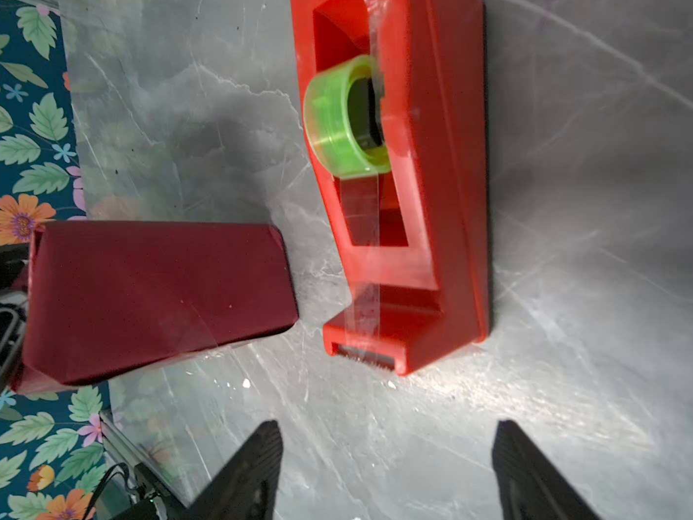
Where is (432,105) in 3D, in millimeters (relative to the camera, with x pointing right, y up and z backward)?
(31, 51, -112)

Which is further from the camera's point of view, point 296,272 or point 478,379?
point 296,272

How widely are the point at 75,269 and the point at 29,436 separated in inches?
28.02

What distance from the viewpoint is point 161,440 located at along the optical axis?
512 mm

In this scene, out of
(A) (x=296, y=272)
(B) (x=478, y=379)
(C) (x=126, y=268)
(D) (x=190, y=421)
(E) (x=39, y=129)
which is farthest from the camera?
(E) (x=39, y=129)

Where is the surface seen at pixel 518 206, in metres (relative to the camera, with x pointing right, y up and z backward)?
(0.080, 0.023, -0.143)

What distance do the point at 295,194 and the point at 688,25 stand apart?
21.7 centimetres

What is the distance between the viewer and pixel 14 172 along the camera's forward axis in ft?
2.094

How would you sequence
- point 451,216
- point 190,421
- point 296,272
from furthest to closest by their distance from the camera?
point 190,421 > point 296,272 > point 451,216

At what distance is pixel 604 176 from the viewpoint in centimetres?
11.9

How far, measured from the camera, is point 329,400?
251 mm

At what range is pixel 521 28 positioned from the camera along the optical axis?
0.133 metres

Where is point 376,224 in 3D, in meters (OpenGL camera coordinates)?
(0.014, 0.014, -0.138)

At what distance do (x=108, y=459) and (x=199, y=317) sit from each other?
715mm

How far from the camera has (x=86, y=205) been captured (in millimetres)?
639

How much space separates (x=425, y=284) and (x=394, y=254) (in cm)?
1.6

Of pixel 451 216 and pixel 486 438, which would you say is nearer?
pixel 451 216

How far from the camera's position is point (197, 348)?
0.677 feet

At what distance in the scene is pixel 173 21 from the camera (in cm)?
34.2

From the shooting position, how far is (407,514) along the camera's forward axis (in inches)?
8.37

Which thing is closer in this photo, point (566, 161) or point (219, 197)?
point (566, 161)

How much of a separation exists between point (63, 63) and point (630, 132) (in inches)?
35.13

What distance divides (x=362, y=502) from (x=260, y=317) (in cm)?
14.3
